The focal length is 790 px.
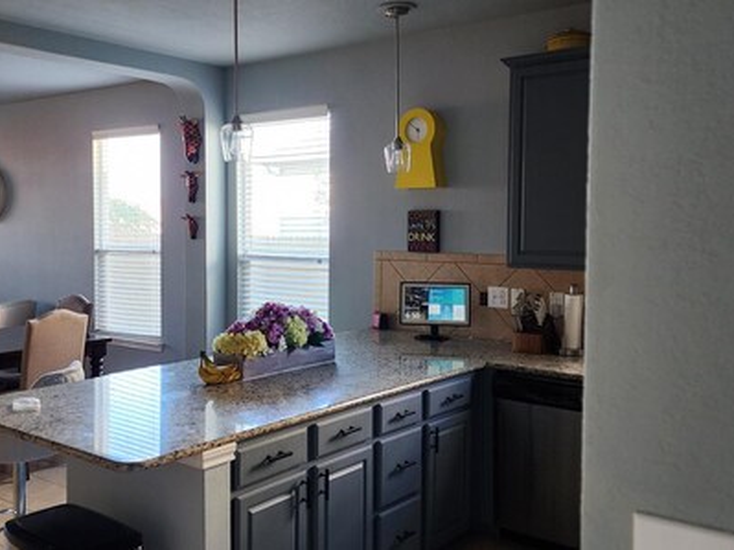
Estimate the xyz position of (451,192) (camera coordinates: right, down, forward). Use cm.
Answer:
(46, -46, 442)

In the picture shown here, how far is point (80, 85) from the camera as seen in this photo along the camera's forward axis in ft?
20.0

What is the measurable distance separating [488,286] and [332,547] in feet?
6.21

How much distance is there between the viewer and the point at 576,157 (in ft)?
11.9

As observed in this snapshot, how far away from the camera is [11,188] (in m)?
6.97

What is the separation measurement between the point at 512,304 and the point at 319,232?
1.43 metres

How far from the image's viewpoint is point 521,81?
12.3ft

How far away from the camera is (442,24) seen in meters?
4.31

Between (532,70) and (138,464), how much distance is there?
2575 millimetres

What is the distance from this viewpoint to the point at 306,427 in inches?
105

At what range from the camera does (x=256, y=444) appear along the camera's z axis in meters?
2.46

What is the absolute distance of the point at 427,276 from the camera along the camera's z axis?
454 centimetres

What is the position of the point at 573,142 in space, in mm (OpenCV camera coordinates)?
(914, -591, 3625)

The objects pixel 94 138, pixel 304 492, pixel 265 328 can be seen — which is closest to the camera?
pixel 304 492

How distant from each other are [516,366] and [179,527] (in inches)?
69.0

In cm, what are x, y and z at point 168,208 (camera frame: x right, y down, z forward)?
(-145, -48, 570)

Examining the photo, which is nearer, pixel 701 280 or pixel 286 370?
pixel 701 280

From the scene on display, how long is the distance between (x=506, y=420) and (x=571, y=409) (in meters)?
0.32

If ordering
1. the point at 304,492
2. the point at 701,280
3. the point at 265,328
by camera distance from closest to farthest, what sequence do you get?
the point at 701,280, the point at 304,492, the point at 265,328

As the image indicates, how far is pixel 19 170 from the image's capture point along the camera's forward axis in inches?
271

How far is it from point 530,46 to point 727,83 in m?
3.58

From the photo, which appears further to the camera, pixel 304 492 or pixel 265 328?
pixel 265 328

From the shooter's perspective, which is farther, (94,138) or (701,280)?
(94,138)
